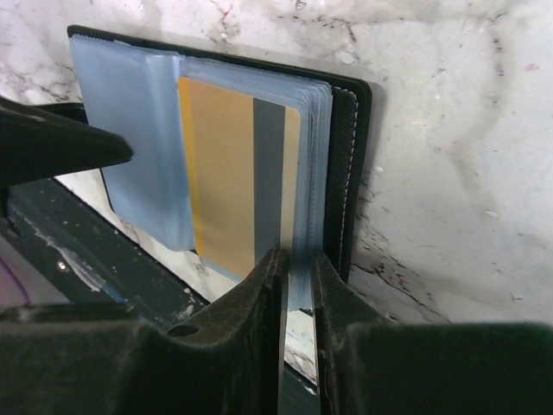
Prompt: So in this shot, is the black card holder at <352, 91> right or left of the tan-gold credit card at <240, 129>?
Response: right

Prompt: Will moving the gripper forward by 0.046m undershoot the tan-gold credit card at the fingertips? Answer yes or no.
Response: No.

Prompt: Would the gripper's fingertips pass the black card holder at <352, 91> on a forward move of 0.008m? Answer yes or no.
Response: No.

